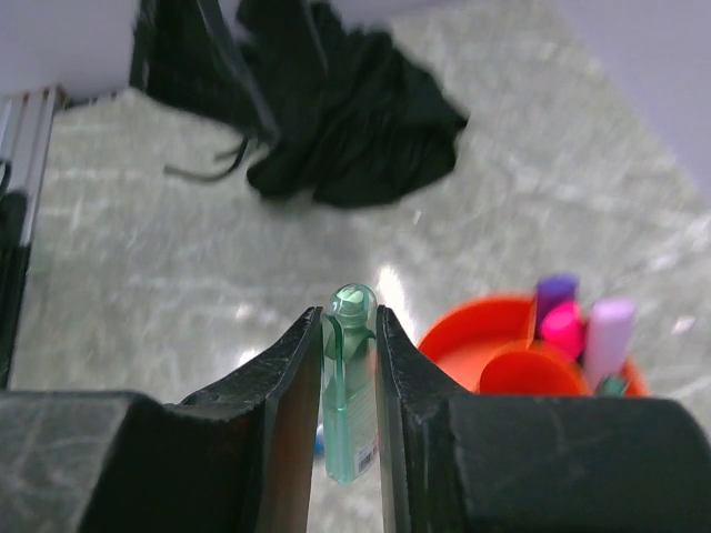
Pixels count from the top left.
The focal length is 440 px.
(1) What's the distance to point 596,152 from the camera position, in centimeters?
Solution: about 47 cm
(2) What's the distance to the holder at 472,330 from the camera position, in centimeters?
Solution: about 33 cm
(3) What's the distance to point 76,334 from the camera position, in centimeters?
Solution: about 44 cm
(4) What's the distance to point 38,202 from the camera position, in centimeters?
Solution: about 53 cm
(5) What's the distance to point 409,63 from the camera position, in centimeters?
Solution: about 53 cm
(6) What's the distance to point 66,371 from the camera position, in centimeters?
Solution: about 42 cm
